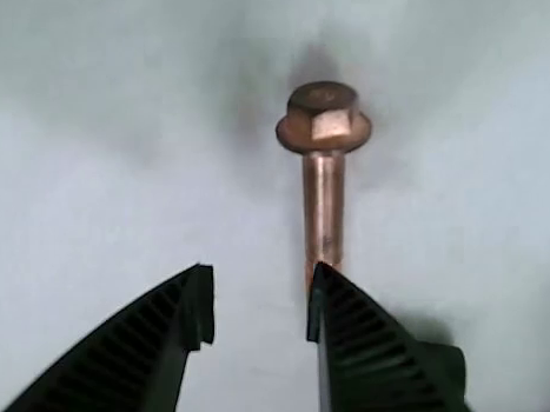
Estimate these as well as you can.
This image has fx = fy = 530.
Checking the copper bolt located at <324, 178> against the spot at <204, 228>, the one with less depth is the copper bolt located at <324, 178>.
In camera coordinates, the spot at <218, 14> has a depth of 0.119 meters.
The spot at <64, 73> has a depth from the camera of 0.130 meters.
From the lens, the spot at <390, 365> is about 0.097 meters away.
